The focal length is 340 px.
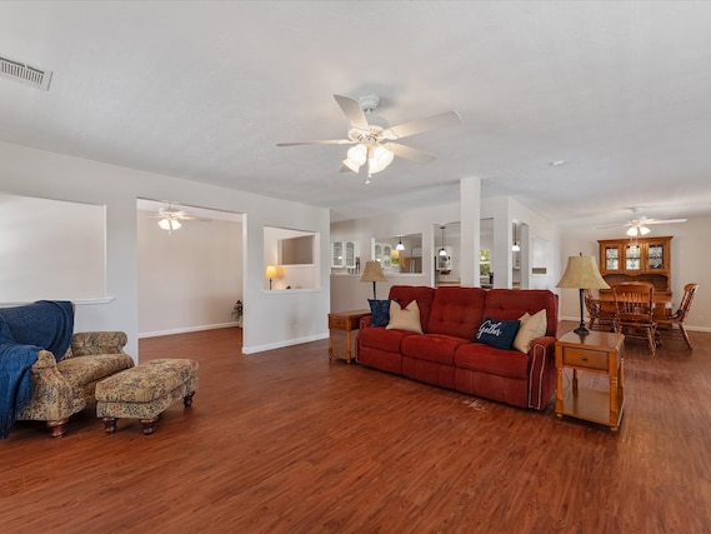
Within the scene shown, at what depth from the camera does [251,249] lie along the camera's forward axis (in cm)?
535

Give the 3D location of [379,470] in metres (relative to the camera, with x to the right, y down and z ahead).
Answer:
(0.15, 1.29, 2.16)

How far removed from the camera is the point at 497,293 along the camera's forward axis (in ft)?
12.9

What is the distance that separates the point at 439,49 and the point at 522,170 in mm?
2852

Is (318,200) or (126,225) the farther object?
(318,200)

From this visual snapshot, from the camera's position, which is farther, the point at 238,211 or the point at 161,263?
the point at 161,263

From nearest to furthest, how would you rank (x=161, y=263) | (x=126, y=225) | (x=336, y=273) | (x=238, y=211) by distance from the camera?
1. (x=126, y=225)
2. (x=238, y=211)
3. (x=161, y=263)
4. (x=336, y=273)

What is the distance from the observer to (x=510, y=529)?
1.69 meters

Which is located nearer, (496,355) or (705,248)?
(496,355)

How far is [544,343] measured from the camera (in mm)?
3149

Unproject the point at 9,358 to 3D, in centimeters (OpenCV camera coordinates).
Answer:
(-253, 67, 242)

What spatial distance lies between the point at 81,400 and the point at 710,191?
8.33 meters

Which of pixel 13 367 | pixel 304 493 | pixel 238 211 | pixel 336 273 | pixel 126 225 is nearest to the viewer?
pixel 304 493

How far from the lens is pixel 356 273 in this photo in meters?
8.00

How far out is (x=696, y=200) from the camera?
5.92m

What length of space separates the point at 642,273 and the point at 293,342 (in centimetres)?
803

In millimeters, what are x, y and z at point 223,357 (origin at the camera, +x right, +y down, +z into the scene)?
(-1994, 1348, 5037)

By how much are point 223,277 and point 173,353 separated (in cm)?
278

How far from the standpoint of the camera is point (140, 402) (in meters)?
2.58

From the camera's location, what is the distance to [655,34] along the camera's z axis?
1.84m

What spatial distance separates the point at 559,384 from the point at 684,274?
741 centimetres

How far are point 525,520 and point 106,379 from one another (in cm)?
303

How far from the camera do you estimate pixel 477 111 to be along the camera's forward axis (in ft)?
8.97
